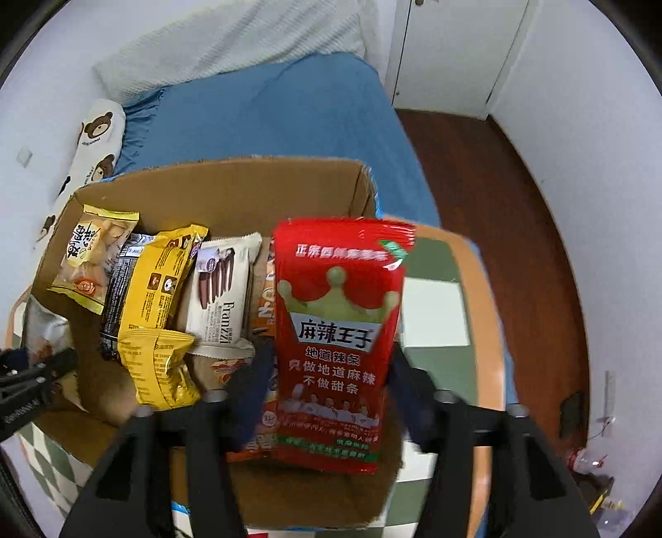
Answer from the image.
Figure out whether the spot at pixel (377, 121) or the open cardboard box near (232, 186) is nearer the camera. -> the open cardboard box near (232, 186)
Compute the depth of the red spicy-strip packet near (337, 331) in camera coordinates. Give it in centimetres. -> about 9.4 cm
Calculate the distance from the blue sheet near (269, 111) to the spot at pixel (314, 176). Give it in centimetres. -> about 81.0 cm
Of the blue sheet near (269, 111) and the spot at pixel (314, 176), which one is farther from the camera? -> the blue sheet near (269, 111)
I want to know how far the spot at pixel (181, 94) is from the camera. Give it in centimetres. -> about 84.2 cm
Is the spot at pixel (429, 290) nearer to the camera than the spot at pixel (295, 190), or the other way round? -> the spot at pixel (295, 190)
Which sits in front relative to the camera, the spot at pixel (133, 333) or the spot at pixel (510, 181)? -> the spot at pixel (133, 333)
